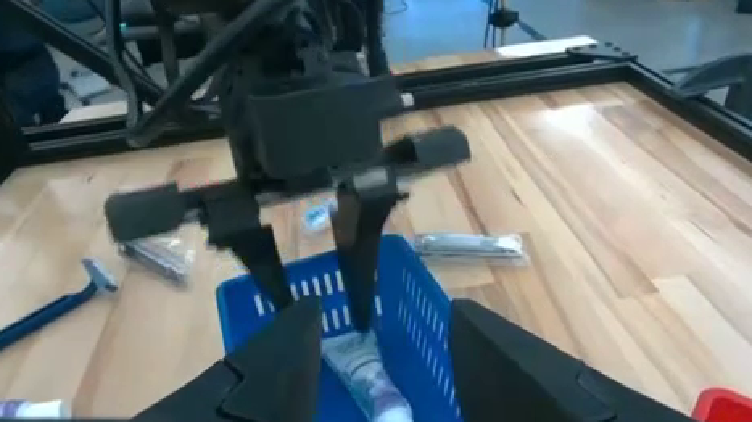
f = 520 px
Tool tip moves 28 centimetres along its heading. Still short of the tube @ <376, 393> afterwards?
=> No
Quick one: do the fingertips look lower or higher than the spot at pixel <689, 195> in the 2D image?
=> Lower
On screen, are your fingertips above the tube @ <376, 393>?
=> Yes
